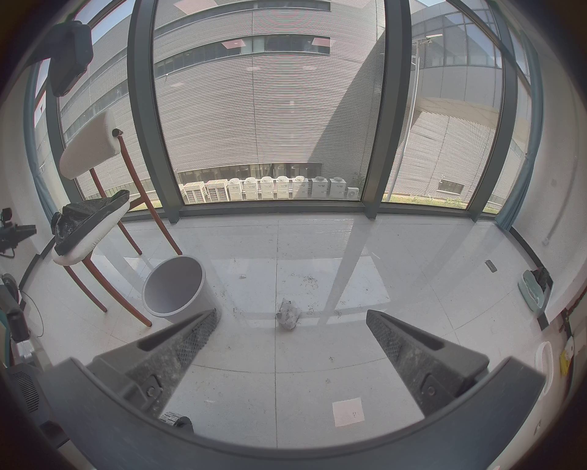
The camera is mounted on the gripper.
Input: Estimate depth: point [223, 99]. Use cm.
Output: 67.7 cm
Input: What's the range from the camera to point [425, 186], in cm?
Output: 108.1 cm
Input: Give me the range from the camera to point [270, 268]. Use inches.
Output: 29.9 in
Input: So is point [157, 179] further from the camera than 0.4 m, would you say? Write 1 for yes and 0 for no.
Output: 1
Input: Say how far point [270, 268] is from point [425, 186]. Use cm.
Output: 141.1 cm
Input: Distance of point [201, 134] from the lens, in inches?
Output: 31.1 in
